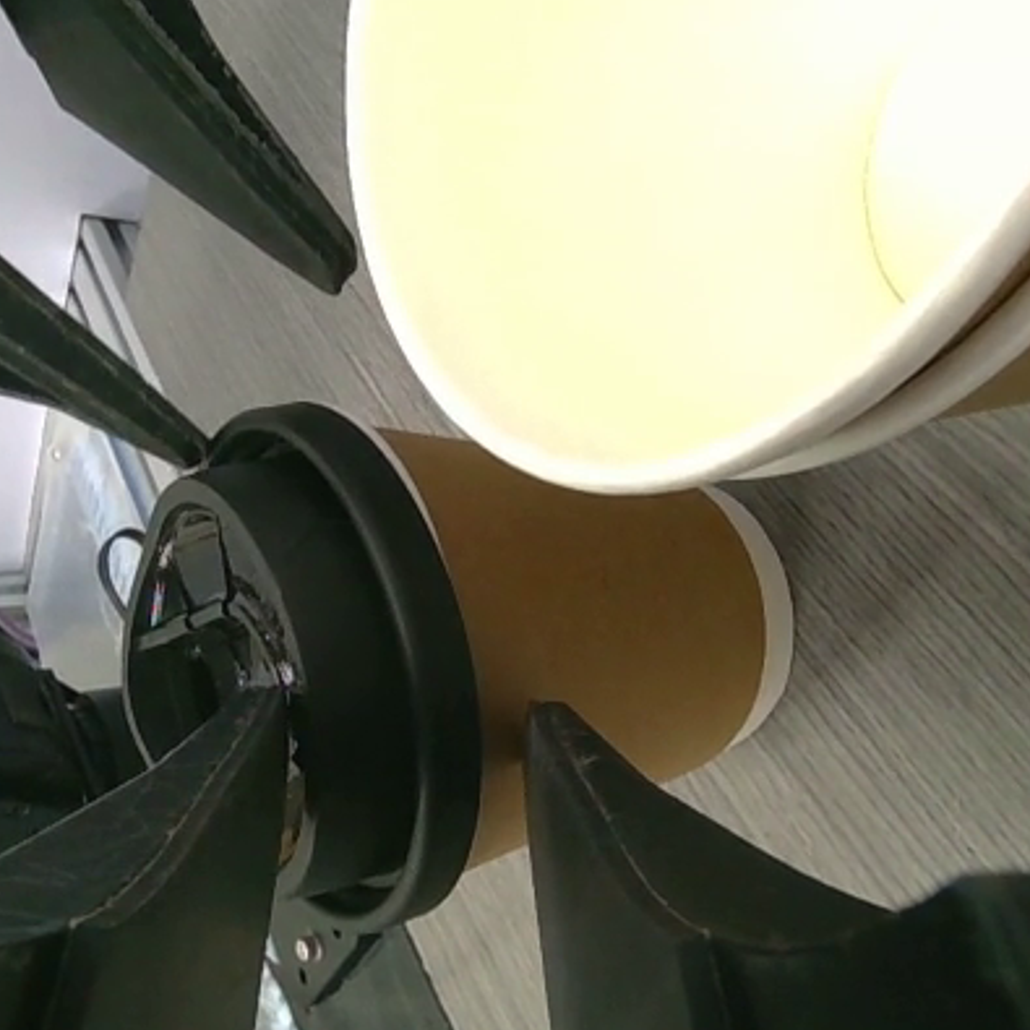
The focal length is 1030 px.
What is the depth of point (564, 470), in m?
0.10
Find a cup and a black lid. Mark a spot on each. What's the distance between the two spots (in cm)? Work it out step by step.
Cup: at (681, 220), depth ≈ 13.9 cm
Black lid: at (293, 572), depth ≈ 14.5 cm
Gap in the image plane ≈ 7.2 cm
Depth gap = 14.5 - 13.9 = 0.6 cm
Total distance = sqrt(gap in the image plane^2 + depth gap^2) = sqrt(7.2^2 + 0.6^2) = 7.2 cm
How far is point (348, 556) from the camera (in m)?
0.15
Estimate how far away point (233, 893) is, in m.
0.11
